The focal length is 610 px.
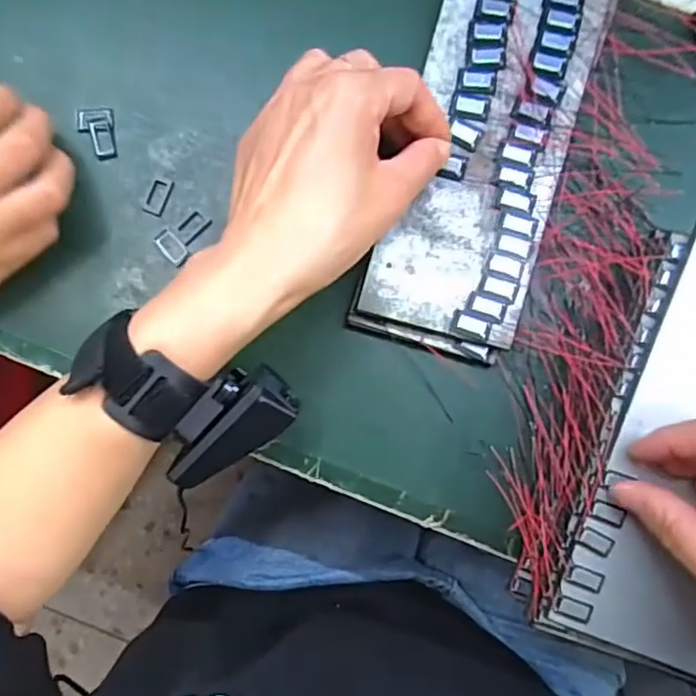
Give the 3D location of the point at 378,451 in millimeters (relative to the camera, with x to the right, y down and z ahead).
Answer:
(16, 58, 341)

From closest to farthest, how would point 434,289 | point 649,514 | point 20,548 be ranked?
point 20,548
point 649,514
point 434,289

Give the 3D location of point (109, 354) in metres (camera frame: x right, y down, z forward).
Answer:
(-0.099, 0.003, 0.244)

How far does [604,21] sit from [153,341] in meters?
0.277

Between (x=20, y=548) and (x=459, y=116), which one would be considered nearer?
(x=20, y=548)

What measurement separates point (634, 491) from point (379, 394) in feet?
0.427

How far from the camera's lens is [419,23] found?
1.185 ft

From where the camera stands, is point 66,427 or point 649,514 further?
point 649,514

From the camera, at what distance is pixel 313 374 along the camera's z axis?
337 millimetres

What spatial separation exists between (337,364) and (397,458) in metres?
0.062

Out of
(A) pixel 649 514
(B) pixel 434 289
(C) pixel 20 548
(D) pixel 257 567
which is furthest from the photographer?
(D) pixel 257 567

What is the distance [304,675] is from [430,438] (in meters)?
0.140

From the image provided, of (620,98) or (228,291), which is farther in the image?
(620,98)

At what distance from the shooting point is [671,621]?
0.978ft

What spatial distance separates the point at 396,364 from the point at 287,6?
21.0 centimetres

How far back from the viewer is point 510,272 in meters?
0.327

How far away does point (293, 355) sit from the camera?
1.093ft

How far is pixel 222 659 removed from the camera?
28.1 centimetres

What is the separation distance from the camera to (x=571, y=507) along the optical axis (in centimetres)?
30.4

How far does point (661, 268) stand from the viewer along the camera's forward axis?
31.7 cm

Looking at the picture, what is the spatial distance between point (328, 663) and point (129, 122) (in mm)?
304

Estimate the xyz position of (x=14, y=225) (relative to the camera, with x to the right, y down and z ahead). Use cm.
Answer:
(-16.5, -6.0, 29.3)

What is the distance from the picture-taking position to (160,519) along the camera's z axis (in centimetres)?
101.6
